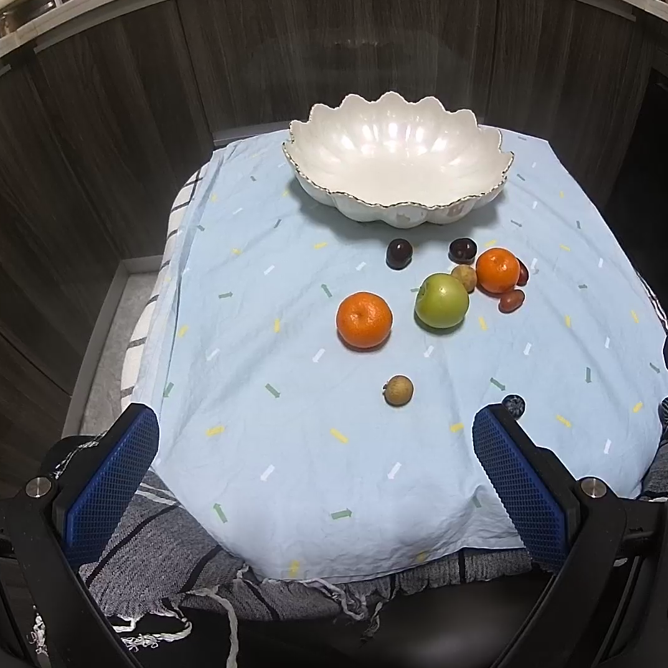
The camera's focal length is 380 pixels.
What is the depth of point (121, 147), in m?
0.746
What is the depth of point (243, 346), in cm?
33.7
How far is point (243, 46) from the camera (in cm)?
59.2
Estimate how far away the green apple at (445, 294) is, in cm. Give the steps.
Real span ≈ 4.7 cm
Edge pixels: (426, 324), (456, 279)
Apparent span = √((456 − 426)² + (324 − 279)²) = 54 px
Depth = focal length × real span / apparent span = 380 × 4.7 / 54 = 33.1 cm
